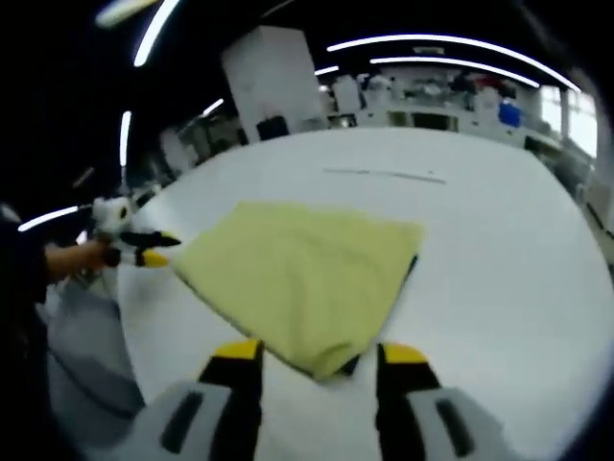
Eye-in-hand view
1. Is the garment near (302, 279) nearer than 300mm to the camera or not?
yes
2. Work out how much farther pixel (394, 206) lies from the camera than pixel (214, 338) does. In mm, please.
111
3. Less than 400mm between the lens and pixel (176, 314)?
yes
